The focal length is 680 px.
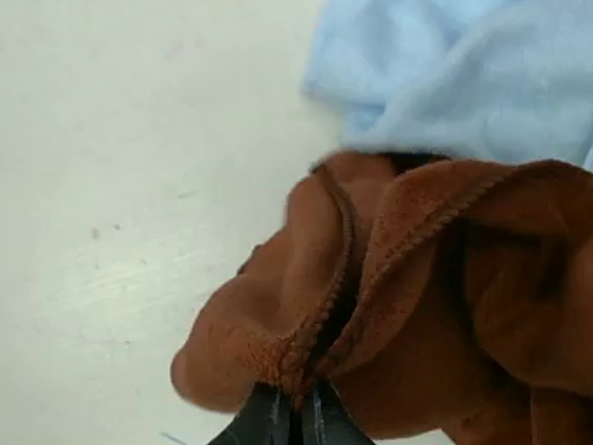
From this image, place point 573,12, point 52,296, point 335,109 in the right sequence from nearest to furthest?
point 573,12 → point 335,109 → point 52,296

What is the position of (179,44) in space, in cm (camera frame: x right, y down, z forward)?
(-6.7, -10.1, 40.5)

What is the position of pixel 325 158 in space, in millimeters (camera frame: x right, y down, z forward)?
(15, -33, 365)

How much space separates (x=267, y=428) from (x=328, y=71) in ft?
0.83

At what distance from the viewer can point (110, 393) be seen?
402 mm

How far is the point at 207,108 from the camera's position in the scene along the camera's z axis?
398mm

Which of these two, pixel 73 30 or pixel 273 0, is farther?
pixel 73 30

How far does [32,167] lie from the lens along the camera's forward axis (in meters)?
0.43

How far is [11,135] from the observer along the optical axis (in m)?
0.43

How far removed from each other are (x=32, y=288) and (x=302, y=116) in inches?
7.76

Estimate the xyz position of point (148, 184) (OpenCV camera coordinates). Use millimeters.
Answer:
(-86, -22, 404)

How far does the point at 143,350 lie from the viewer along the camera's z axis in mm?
399

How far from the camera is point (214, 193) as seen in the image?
393mm

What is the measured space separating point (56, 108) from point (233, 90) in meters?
0.11

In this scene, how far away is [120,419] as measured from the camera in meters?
0.40

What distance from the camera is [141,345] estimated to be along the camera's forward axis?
399 mm

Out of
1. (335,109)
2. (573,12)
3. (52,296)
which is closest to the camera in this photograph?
(573,12)

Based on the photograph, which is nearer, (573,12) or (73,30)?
(573,12)

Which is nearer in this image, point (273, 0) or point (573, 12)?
point (573, 12)

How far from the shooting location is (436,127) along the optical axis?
305 mm

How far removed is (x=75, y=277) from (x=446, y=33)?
0.826ft
